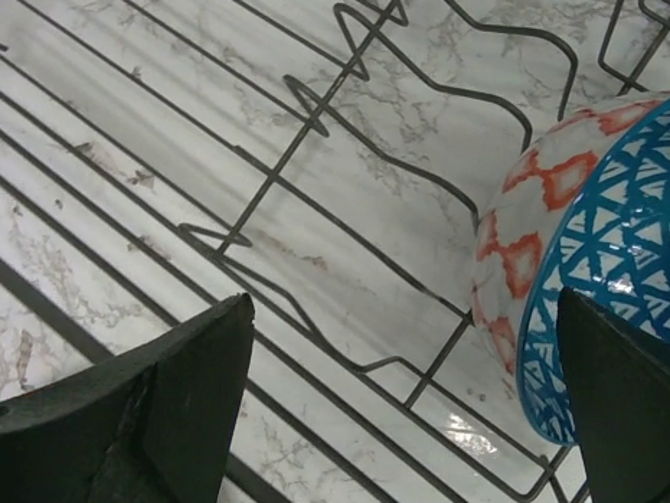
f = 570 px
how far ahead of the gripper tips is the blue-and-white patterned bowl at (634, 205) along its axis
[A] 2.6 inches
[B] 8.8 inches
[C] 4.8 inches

A

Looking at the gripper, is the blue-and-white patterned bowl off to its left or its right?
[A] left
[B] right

B

